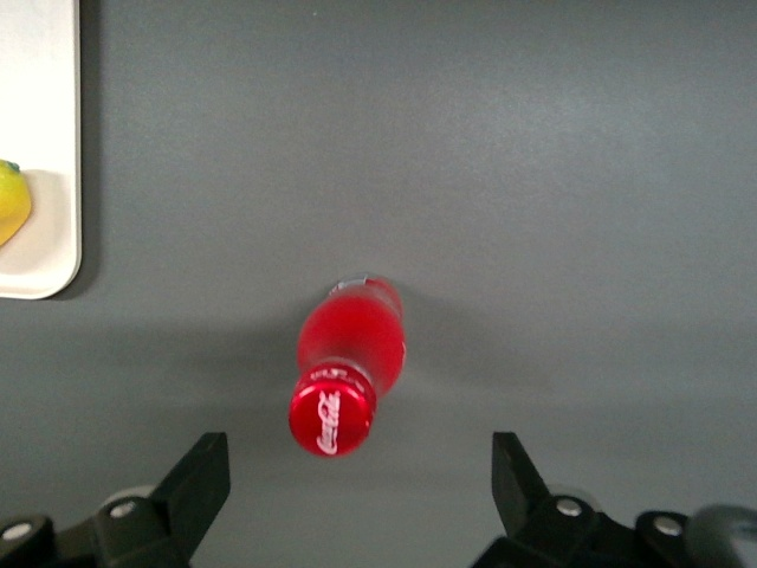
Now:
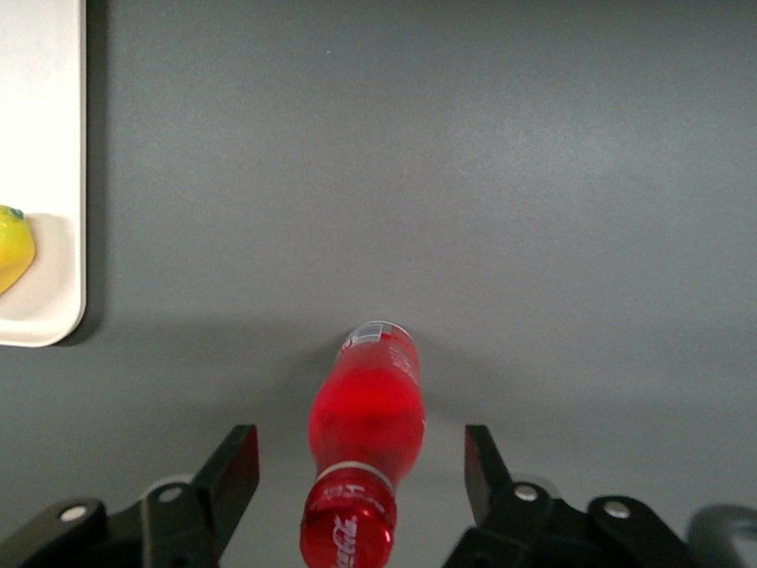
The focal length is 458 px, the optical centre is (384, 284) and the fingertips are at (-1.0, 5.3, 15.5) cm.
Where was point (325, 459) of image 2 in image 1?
[313, 361]
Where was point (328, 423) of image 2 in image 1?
[314, 335]
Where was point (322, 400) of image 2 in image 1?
[310, 323]
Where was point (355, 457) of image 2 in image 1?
[339, 354]
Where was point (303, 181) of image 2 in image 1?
[291, 138]
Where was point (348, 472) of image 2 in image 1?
[332, 363]
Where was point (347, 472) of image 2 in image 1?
[331, 363]
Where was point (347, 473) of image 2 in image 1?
[331, 363]
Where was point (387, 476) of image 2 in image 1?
[368, 375]
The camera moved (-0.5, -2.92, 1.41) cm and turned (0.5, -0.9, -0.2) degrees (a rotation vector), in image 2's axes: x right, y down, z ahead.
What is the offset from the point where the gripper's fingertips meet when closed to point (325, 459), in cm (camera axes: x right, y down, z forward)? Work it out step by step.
In image 1: (313, 361)
Lens distortion: small
With the camera's turn undone = (313, 361) rotated by (-0.5, 0.9, 0.2) degrees = (320, 365)
Shift in y = 365 − 459 = -94 px
Pixels from centre = 365 − 284 = 81 px
Depth = (focal length × move down − pixels from centre × move ahead) ÷ shift = (458 × (-2.92) − 81 × 1.41) ÷ (-94) = (-1337.36 − 114.21) ÷ (-94) = -1451.57 ÷ (-94) = 15.4 cm
Right of the camera = (x − centre x) × depth ÷ focal length = (325 − 384) × 15.4 ÷ 458 = -2.0 cm
Down from the camera = (y − centre y) × depth ÷ focal length = (459 − 284) × 15.4 ÷ 458 = 5.9 cm
Offset = (right, down, depth) − fingertips = (-2.0, 5.9, 15.4) − (-1.0, 5.3, 15.5) = (-1.0, 0.6, -0.1) cm
Is that point where the fingertips would close? yes
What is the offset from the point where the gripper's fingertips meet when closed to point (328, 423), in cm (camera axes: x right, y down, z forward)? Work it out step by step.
In image 1: (314, 335)
Lens distortion: small
With the camera's turn undone = (314, 335) rotated by (-0.5, 0.9, 0.2) degrees = (321, 339)
Shift in y = 339 − 423 = -84 px
Pixels from centre = 339 − 284 = 55 px
Depth = (focal length × move down − pixels from centre × move ahead) ÷ shift = (458 × (-2.92) − 55 × 1.41) ÷ (-84) = (-1337.36 − 77.55) ÷ (-84) = -1414.91 ÷ (-84) = 16.8 cm
Right of the camera = (x − centre x) × depth ÷ focal length = (328 − 384) × 16.8 ÷ 458 = -2.1 cm
Down from the camera = (y − centre y) × depth ÷ focal length = (423 − 284) × 16.8 ÷ 458 = 5.1 cm
Offset = (right, down, depth) − fingertips = (-2.1, 5.1, 16.8) − (-1.0, 5.3, 15.5) = (-1.1, -0.2, 1.3) cm
Is that point where the fingertips would close? maybe
